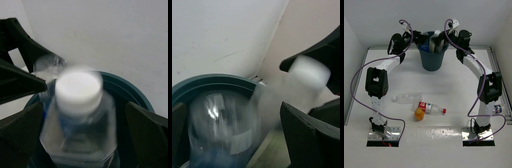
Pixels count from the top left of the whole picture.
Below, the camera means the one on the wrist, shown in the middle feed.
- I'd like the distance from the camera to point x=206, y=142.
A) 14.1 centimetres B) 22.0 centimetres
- B)
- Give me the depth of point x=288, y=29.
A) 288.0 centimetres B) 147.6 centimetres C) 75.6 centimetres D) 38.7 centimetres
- C)
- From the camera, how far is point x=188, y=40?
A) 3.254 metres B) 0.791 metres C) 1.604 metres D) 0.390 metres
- D)
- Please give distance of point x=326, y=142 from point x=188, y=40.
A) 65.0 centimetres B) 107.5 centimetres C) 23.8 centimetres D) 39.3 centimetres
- D)
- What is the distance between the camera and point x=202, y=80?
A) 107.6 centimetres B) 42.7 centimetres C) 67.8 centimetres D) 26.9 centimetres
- D)
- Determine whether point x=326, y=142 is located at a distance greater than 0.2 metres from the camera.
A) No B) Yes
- A)
